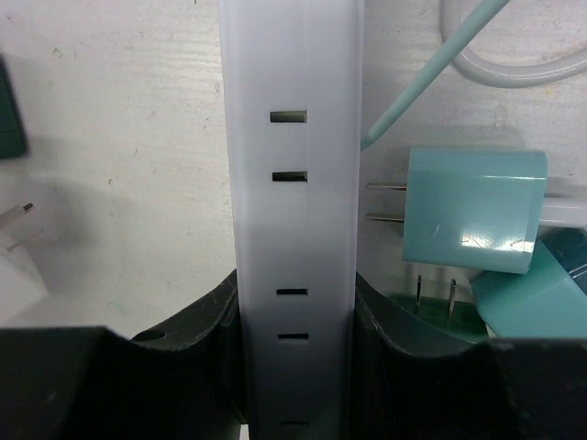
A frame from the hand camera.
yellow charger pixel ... Can't see any yellow charger.
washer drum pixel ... No washer drum in this image.
green plug (x, y) ... (431, 306)
the teal charger @ (472, 210) depth estimate ... 11.9 cm.
sensor-to-spot at pixel (272, 184) distance ... 7.7 cm.
